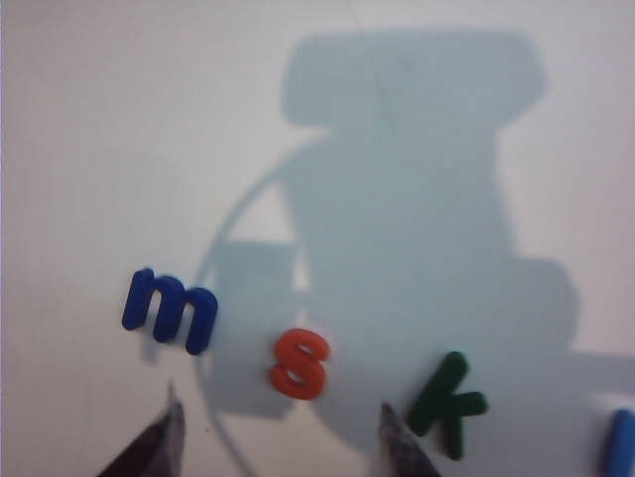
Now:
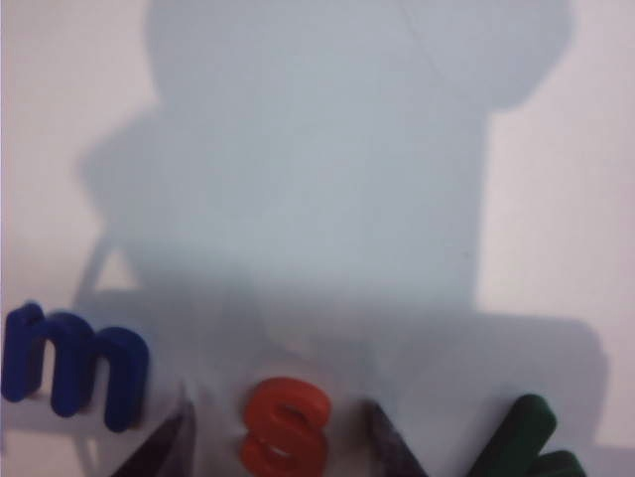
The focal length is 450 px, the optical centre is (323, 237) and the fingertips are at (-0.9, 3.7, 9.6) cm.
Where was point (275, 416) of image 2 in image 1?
[294, 352]
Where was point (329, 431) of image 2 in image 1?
[327, 365]
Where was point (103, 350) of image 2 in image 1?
[191, 300]
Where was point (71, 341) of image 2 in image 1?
[171, 293]
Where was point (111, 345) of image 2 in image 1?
[196, 298]
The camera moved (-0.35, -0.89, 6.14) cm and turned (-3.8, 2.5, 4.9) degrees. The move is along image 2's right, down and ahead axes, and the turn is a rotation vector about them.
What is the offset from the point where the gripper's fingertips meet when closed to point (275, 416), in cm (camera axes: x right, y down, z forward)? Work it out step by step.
Same point in image 1: (294, 352)
Lens distortion: small
Without the rotation = (294, 352) rotated by (3.8, -2.5, -4.9) degrees = (283, 324)
Parallax in y = 324 - 416 = -92 px
Pixels from centre = 324 - 237 = 87 px
Depth = (focal length · move down - pixels from centre · move ahead) / parallax = (450 · (-0.89) - 87 · 6.14) / (-92) = (-400.5 - 534.18) / (-92) = -934.68 / (-92) = 10.2 cm
Right of the camera = (x - centre x) · depth / focal length = (275 - 323) · 10.2 / 450 = -1.1 cm
Down from the camera = (y - centre y) · depth / focal length = (416 - 237) · 10.2 / 450 = 4.1 cm
Offset = (right, down, depth) - fingertips = (-1.1, 4.1, 10.2) - (-0.9, 3.7, 9.6) = (-0.2, 0.4, 0.6) cm
If I closed now, would that point be between the fingertips? yes
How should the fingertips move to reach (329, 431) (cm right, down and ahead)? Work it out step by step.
Same point in image 1: (327, 365)
Lens distortion: small
Without the rotation = (327, 365) rotated by (3.8, -2.5, -4.9) degrees = (317, 333)
Parallax in y = 333 - 431 = -98 px
Pixels from centre = 333 - 237 = 96 px
Depth = (focal length · move down - pixels from centre · move ahead) / parallax = (450 · (-0.89) - 96 · 6.14) / (-98) = (-400.5 - 589.44) / (-98) = -989.94 / (-98) = 10.1 cm
Right of the camera = (x - centre x) · depth / focal length = (329 - 323) · 10.1 / 450 = 0.1 cm
Down from the camera = (y - centre y) · depth / focal length = (431 - 237) · 10.1 / 450 = 4.4 cm
Offset = (right, down, depth) - fingertips = (0.1, 4.4, 10.1) - (-0.9, 3.7, 9.6) = (1.0, 0.7, 0.5) cm
If I closed now, would that point be between the fingertips? yes
